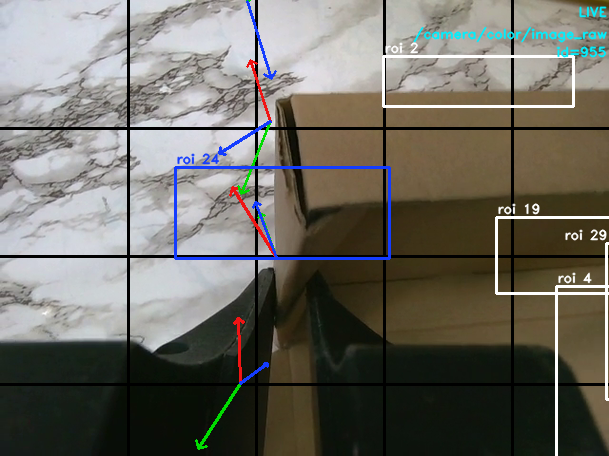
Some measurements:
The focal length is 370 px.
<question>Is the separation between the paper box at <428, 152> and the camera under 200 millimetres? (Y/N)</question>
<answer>Y</answer>
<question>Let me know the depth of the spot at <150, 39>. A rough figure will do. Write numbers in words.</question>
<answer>Two hundred fifty-nine millimetres</answer>
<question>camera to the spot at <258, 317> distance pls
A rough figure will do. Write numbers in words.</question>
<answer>Ninety-six millimetres</answer>
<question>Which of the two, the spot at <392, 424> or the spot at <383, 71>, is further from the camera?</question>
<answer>The spot at <383, 71></answer>
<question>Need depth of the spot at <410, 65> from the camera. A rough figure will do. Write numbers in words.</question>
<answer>Two hundred seventy-four millimetres</answer>
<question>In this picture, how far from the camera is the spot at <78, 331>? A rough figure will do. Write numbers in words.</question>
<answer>One hundred eighty-two millimetres</answer>
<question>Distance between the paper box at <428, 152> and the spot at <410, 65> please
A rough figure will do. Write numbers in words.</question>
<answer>Two hundred twenty-eight millimetres</answer>
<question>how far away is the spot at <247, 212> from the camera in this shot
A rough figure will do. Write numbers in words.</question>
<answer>Two hundred fifteen millimetres</answer>
